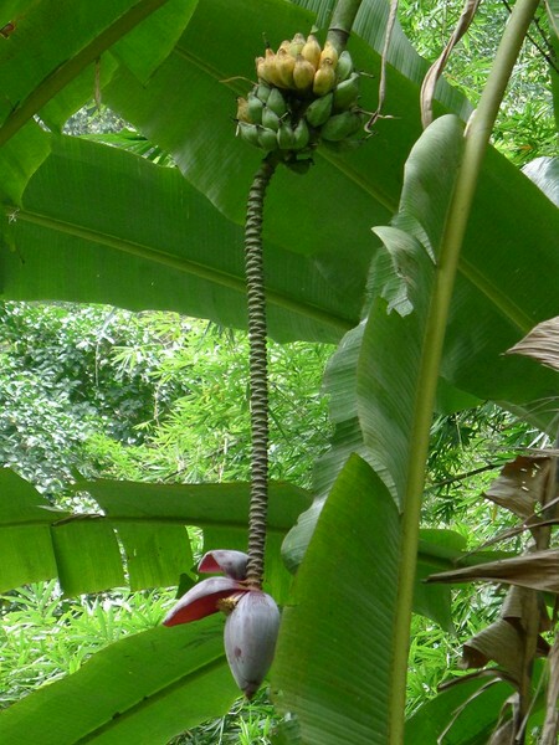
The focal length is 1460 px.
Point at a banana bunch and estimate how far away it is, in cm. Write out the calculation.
Position in the image: (301, 99)
Opposite edges: (244, 139), (352, 63)
Apparent span = sqrt((352 - 244)**2 + (139 - 63)**2) = 132 px
Real span ~ 29.8 cm
Distance = focal length * real span / apparent span = 1460 * 29.8 / 132 = 329.6 cm
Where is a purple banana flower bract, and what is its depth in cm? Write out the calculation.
Position in the image: (240, 616)
Opposite edges: (204, 555), (263, 678)
Apparent span = sqrt((263 - 204)**2 + (678 - 555)**2) = 136 px
Real span ~ 25.7 cm
Distance = focal length * real span / apparent span = 1460 * 25.7 / 136 = 275.9 cm
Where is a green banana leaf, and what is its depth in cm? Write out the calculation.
Position in the image: (342, 617)
Opposite edges: (327, 744), (362, 461)
Apparent span = sqrt((362 - 327)**2 + (744 - 461)**2) = 285 px
Real span ~ 56.8 cm
Distance = focal length * real span / apparent span = 1460 * 56.8 / 285 = 291.0 cm
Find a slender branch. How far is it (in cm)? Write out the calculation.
Position in the image: (256, 374)
Opposite edges: (256, 586), (263, 162)
Apparent span = sqrt((263 - 256)**2 + (586 - 162)**2) = 424 px
Real span ~ 83.2 cm
Distance = focal length * real span / apparent span = 1460 * 83.2 / 424 = 286.5 cm
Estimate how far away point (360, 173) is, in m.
4.753
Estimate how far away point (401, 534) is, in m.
3.036
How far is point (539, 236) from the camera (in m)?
4.605
